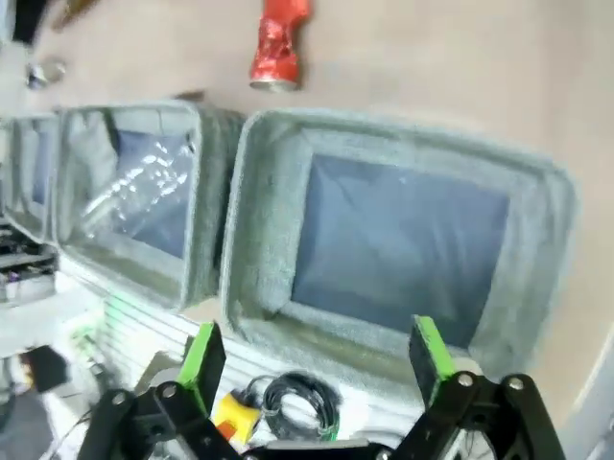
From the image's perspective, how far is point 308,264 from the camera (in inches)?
14.44

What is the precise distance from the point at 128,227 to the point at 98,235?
71 millimetres

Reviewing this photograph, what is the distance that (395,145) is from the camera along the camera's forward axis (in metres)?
0.314

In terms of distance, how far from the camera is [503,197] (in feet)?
0.942

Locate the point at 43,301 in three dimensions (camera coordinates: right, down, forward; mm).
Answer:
(-647, 159, 666)

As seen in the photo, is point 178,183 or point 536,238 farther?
point 178,183

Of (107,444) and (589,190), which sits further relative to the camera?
(589,190)

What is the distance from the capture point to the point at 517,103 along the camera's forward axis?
0.280 metres

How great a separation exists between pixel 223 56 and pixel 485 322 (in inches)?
17.10

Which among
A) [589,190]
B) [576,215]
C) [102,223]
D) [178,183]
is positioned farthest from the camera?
[102,223]

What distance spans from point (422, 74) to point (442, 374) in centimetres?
30.6

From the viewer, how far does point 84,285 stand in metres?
0.767

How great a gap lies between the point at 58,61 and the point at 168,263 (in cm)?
52.8

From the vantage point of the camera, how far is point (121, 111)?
423 mm

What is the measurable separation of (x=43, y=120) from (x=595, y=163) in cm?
92.9

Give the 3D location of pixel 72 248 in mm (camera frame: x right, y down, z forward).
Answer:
(-354, 19, 440)

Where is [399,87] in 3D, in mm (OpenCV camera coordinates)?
(94, -151, 323)

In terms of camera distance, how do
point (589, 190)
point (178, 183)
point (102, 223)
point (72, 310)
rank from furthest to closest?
point (72, 310) → point (102, 223) → point (178, 183) → point (589, 190)

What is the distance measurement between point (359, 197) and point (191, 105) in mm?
186

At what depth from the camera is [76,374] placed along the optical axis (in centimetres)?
78.5

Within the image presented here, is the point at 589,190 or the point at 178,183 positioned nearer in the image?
the point at 589,190

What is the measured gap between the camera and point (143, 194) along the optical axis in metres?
0.460

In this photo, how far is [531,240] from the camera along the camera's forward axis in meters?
0.272
